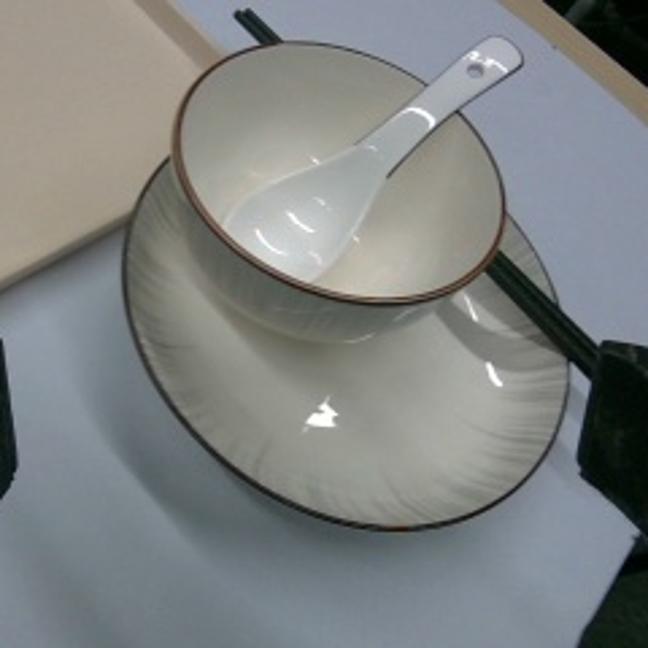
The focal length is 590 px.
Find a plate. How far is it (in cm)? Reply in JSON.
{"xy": [390, 430], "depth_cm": 22.6}
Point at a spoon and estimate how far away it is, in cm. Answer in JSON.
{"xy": [295, 222], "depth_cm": 22.6}
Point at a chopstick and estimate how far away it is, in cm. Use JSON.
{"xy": [549, 317], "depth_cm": 23.5}
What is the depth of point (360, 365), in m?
0.24
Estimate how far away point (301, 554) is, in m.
0.20
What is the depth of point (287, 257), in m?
0.22
